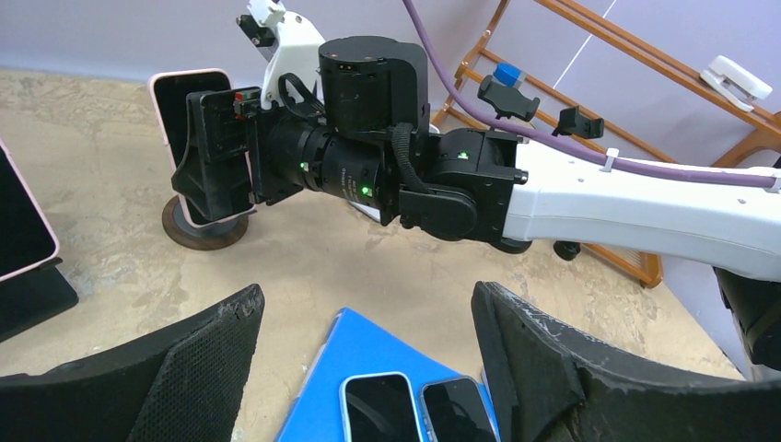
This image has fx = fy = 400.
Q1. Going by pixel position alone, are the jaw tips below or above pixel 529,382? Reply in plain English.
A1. The jaw tips appear above pixel 529,382 in the frame.

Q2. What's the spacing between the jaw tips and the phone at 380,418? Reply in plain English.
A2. The straight-line distance between the gripper tips and the phone at 380,418 is 10.9in.

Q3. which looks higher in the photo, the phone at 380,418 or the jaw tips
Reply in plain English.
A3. In the photo, the jaw tips appear higher than the phone at 380,418.

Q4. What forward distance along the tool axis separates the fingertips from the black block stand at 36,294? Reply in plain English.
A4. The forward distance from the fingertips along the tool axis to the black block stand is 4.3in.

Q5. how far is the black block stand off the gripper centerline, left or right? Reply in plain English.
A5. Taken left-right from the claw, the black block stand is located 12.4in left.

